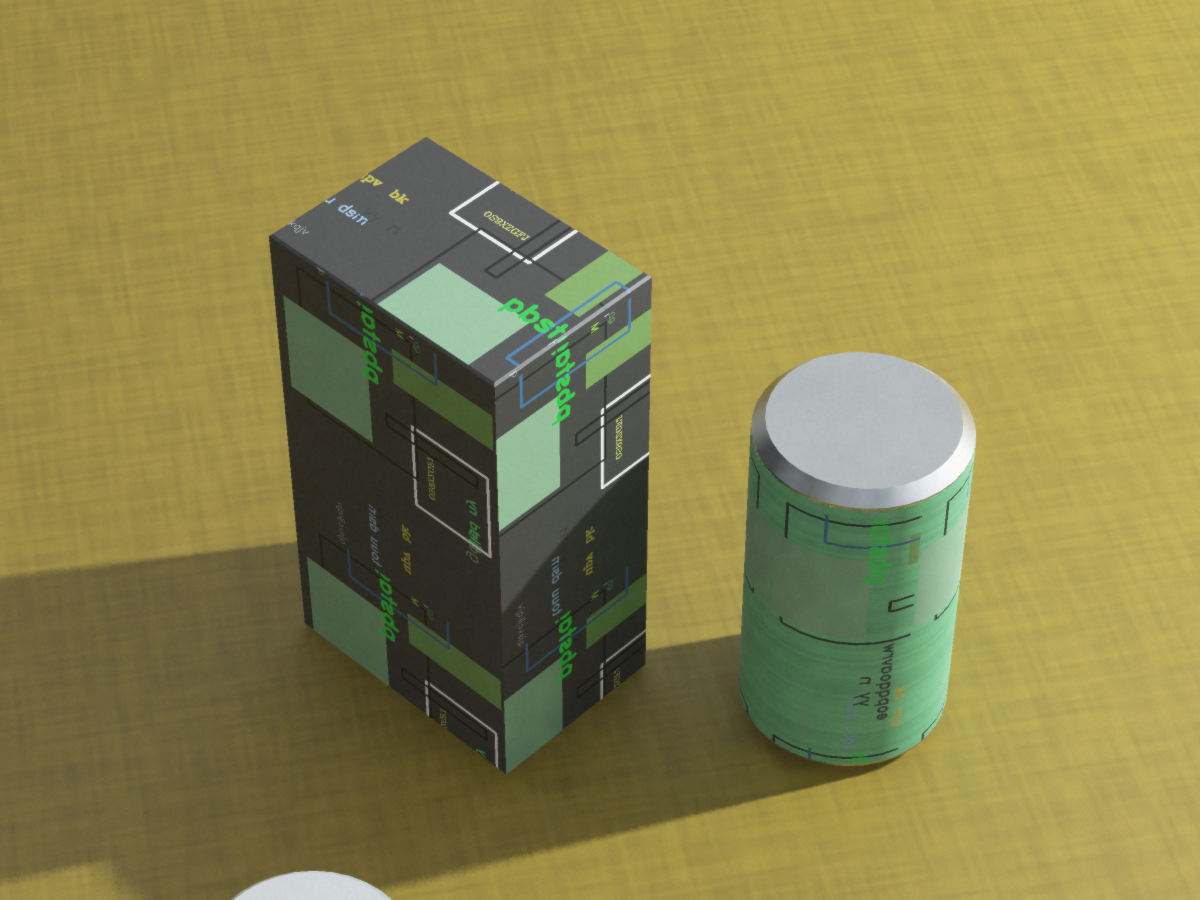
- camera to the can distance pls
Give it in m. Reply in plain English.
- 0.932 metres, roughly.
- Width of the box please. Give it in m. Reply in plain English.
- Looks like 0.115 metres.
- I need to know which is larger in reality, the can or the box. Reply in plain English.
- Looks like the box.
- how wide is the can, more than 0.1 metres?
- Nope.
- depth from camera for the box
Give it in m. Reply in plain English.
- Maybe 0.911 metres.
